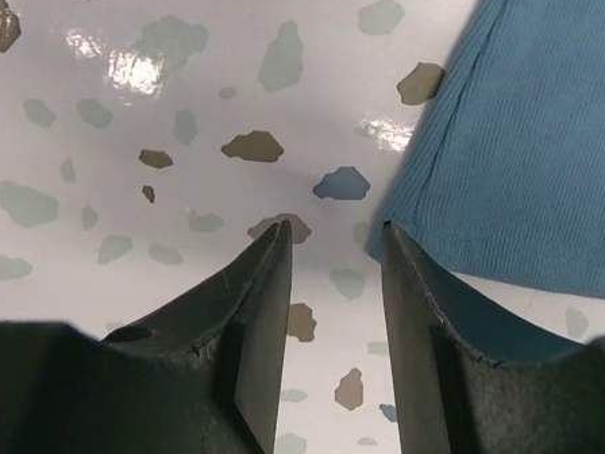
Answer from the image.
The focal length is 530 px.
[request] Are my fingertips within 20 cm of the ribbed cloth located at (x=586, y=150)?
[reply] yes
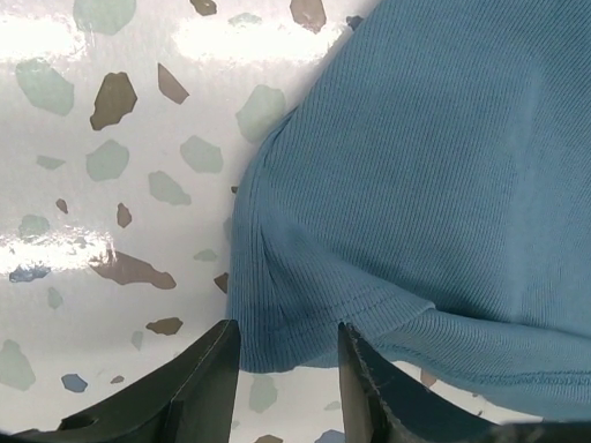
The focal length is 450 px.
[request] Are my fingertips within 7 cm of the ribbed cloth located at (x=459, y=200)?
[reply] no
